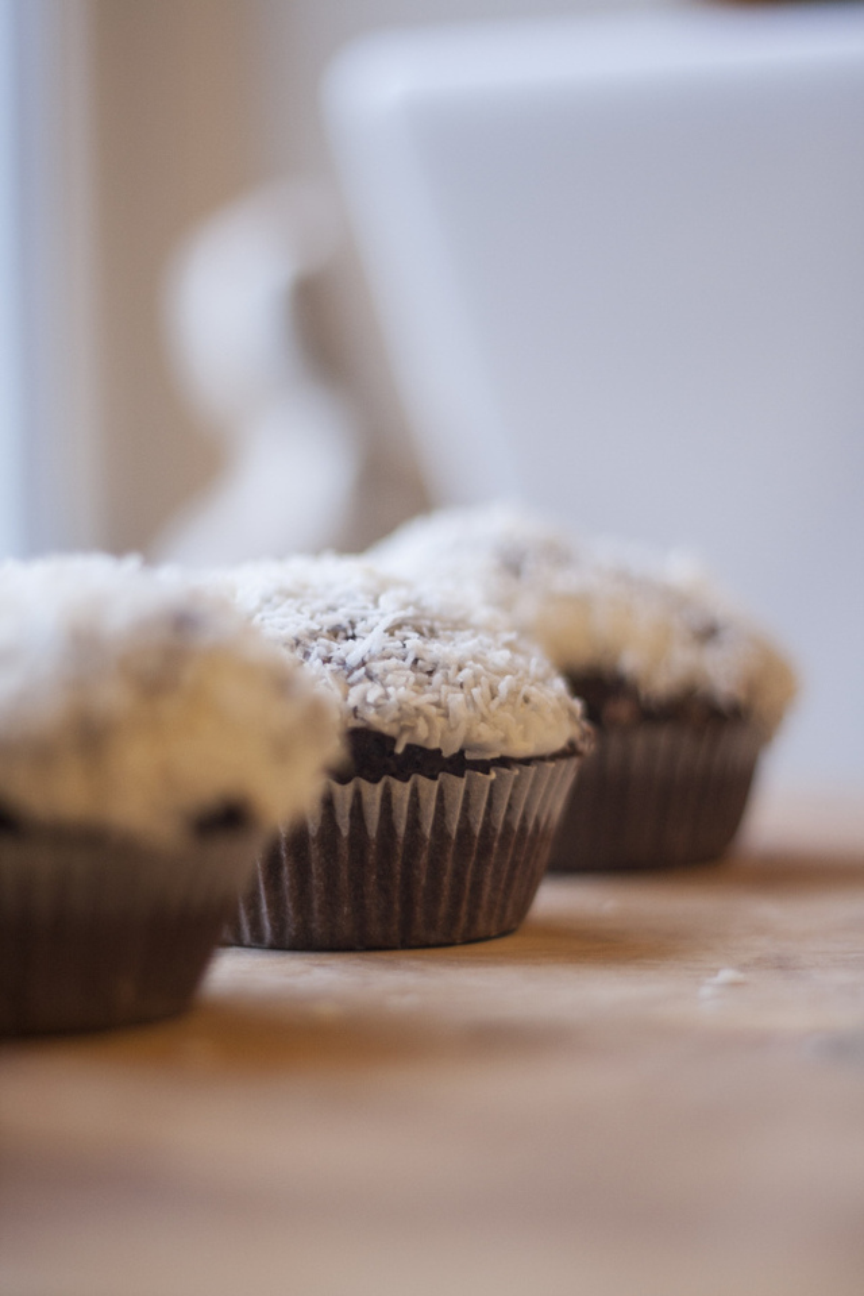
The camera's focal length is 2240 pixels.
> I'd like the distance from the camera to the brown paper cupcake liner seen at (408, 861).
38.5 centimeters.
